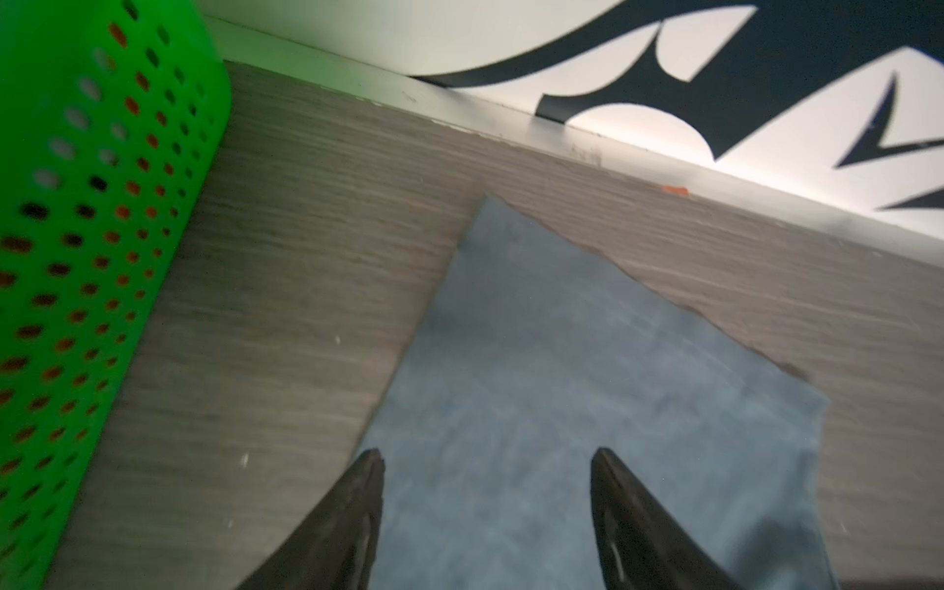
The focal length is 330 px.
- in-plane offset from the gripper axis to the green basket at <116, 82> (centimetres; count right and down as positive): -9.3, -9.3
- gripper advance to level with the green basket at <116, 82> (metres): 0.038
